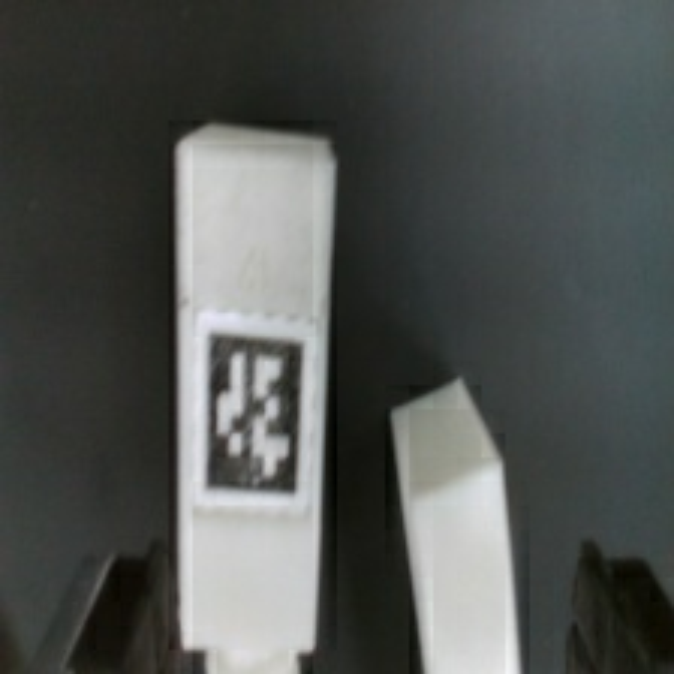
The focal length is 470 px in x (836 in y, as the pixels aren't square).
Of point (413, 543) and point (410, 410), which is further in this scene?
point (410, 410)

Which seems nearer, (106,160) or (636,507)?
(106,160)

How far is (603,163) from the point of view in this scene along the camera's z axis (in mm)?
128

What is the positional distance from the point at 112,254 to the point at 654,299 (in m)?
0.15

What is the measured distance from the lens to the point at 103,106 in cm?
11.6

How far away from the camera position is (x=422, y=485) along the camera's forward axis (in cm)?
10.9

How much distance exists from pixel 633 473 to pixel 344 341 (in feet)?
0.30

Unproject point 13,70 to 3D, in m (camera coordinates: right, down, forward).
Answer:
(-0.078, -0.035, 0.113)

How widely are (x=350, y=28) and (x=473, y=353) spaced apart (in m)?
0.06

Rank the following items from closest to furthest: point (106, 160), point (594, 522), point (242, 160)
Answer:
point (242, 160)
point (106, 160)
point (594, 522)

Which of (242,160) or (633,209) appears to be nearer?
(242,160)

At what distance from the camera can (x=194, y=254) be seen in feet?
0.31

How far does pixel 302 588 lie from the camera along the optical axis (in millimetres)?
107

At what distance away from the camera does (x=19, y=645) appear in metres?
0.14

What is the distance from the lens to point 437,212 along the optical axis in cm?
12.7

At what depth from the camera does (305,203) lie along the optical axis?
0.311ft

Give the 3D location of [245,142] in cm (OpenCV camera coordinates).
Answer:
(-2.0, -2.2, 9.7)

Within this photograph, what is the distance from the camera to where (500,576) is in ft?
0.36

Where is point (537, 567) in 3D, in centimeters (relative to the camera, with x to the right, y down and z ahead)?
(6.0, 4.1, 14.6)

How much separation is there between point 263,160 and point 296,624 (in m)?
0.06

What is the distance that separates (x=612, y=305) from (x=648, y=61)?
37 mm

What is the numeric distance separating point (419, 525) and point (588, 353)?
0.208ft

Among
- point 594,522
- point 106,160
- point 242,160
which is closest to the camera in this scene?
point 242,160
